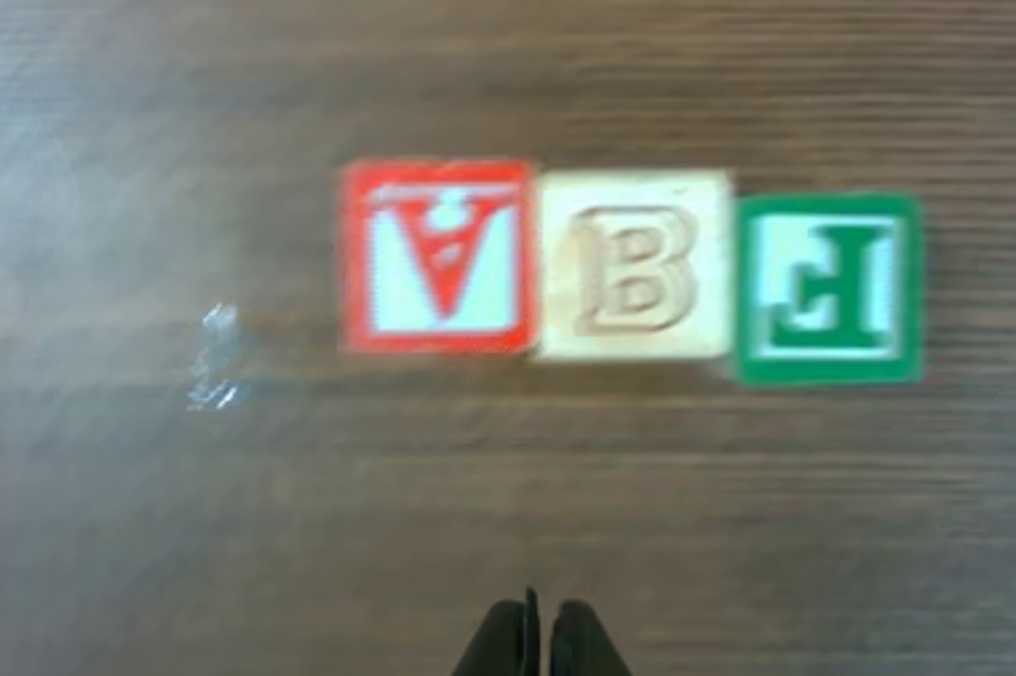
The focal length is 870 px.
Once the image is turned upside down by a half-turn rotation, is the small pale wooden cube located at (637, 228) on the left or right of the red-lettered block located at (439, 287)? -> Left.
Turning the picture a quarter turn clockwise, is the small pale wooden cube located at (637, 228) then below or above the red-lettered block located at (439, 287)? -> Below.
